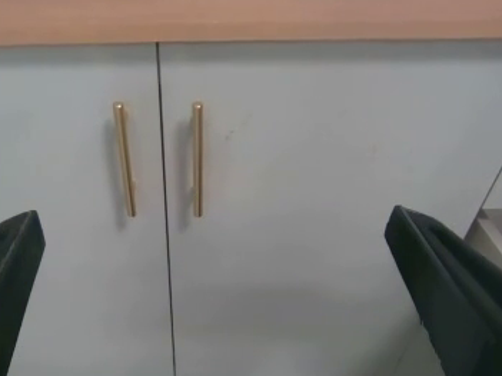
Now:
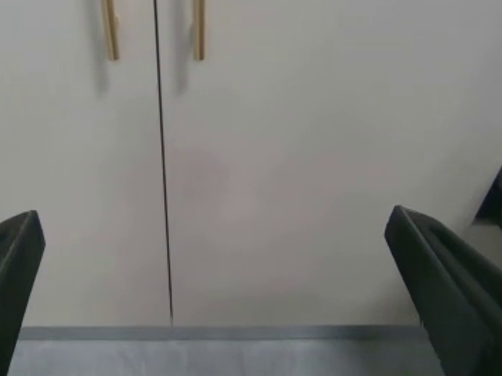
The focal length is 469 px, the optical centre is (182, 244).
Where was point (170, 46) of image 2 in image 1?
[176, 201]
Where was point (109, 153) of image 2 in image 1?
[125, 269]
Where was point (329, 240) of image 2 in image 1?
[307, 327]
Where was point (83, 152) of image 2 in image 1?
[104, 268]
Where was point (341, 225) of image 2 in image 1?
[316, 316]
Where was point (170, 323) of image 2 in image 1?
out of view
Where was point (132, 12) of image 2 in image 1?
[146, 180]
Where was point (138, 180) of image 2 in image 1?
[148, 286]
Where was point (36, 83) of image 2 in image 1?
[69, 224]
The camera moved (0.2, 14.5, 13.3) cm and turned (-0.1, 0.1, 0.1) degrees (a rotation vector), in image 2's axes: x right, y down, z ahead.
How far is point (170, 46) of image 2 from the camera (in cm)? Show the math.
Same point in image 1: (176, 201)
Lens distortion: small
Without the rotation = (176, 201) rotated by (0.1, -0.1, -0.1) degrees = (175, 200)
Parallax in y = 200 - 46 = 154 px
Pixels from centre = 200 - 244 = -44 px
Depth = (focal length * move down - pixels from centre * move ahead) / parallax = (469 * 14.5 - (-44) * 13.3) / 154 = (6800.5 - (-585.2)) / 154 = 7385.7 / 154 = 48.0 cm
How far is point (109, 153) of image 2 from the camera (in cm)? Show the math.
Same point in image 1: (125, 269)
Lens distortion: small
Without the rotation = (125, 269) rotated by (0.1, -0.1, -0.1) degrees = (124, 268)
Parallax in y = 268 - 153 = 115 px
Pixels from centre = 268 - 244 = 24 px
Depth = (focal length * move down - pixels from centre * move ahead) / parallax = (469 * 14.5 - 24 * 13.3) / 115 = (6800.5 - 319.2) / 115 = 6481.3 / 115 = 56.4 cm
